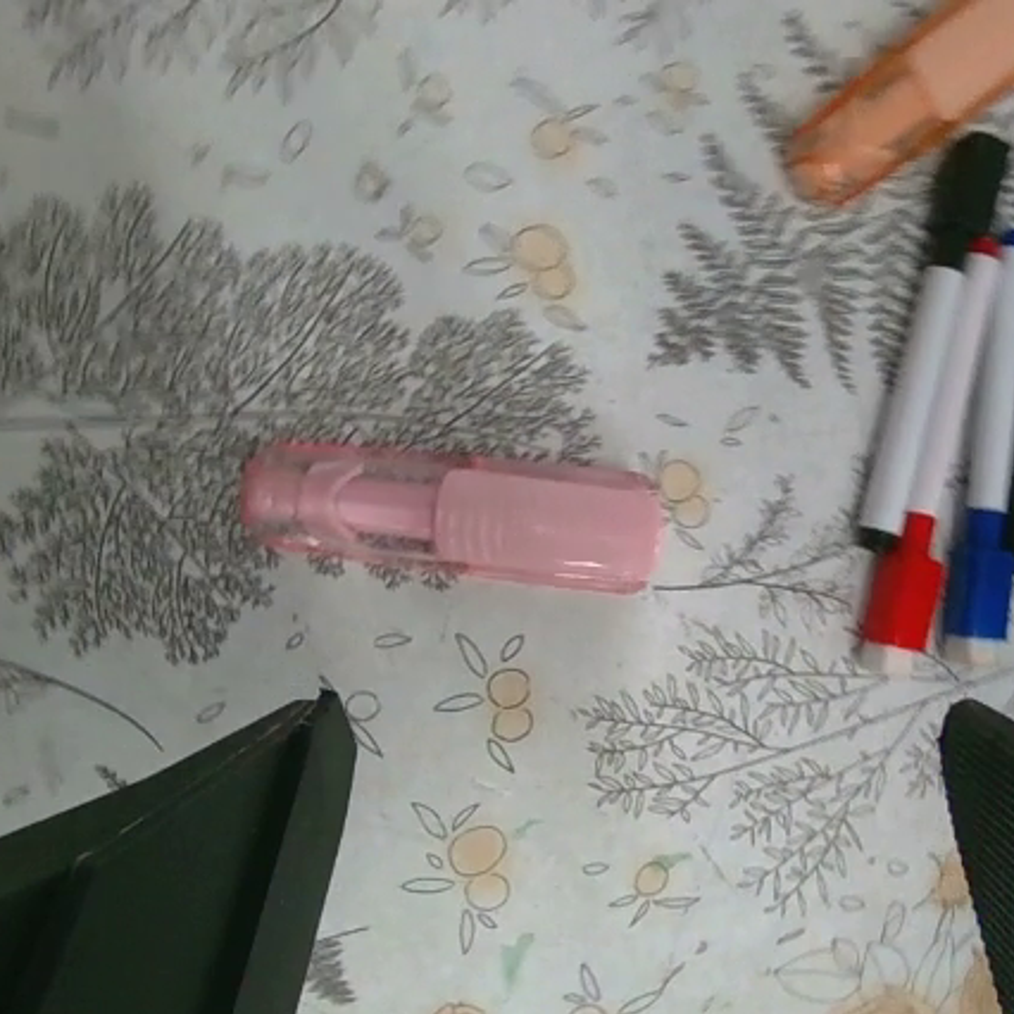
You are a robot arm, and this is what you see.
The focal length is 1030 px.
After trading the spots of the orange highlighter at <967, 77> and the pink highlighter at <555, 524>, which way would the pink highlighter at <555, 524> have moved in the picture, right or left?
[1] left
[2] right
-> 2
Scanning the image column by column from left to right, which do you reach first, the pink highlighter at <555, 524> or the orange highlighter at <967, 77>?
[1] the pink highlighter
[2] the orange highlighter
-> 1
